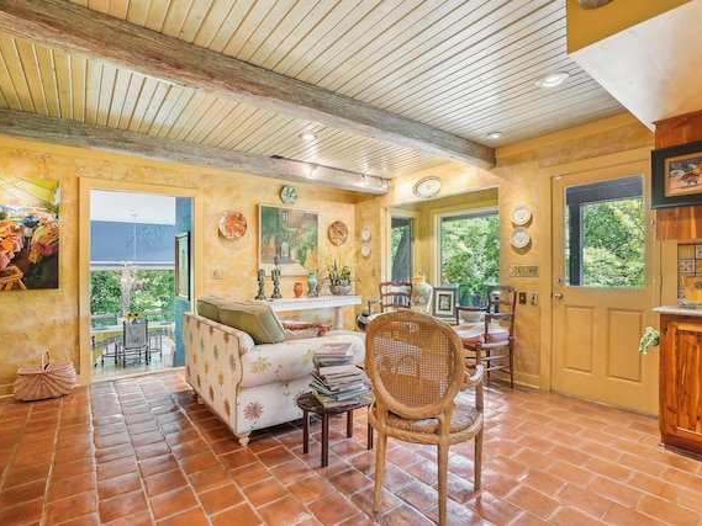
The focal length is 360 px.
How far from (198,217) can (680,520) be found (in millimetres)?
4802

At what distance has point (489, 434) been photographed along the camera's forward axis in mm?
2704

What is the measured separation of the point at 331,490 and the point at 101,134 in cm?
367

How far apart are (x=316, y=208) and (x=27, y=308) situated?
145 inches

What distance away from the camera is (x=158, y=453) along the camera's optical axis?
2.35 metres

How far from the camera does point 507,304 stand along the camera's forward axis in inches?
156

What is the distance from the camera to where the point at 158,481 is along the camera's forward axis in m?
2.04

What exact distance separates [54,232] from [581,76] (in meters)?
4.87

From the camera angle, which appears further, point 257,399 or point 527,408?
point 527,408

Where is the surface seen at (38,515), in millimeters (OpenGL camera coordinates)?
(-1541, -1248, -1731)

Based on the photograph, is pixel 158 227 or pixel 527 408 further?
pixel 158 227

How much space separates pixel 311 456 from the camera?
233cm

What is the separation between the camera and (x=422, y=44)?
2.19 m

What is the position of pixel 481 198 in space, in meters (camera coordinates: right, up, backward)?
(1.97, 0.97, -5.46)

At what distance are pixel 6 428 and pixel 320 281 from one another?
376cm

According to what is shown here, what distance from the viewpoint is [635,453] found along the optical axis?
2430mm

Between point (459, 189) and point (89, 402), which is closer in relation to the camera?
point (89, 402)

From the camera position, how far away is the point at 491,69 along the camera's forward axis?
247 centimetres

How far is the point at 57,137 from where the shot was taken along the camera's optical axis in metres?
3.19

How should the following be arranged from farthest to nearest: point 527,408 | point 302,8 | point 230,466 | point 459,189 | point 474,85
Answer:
point 459,189
point 527,408
point 474,85
point 230,466
point 302,8

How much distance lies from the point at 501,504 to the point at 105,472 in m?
2.27

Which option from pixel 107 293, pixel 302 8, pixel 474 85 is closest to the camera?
pixel 302 8

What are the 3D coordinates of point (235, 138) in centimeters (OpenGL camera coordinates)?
(-125, 134, -382)
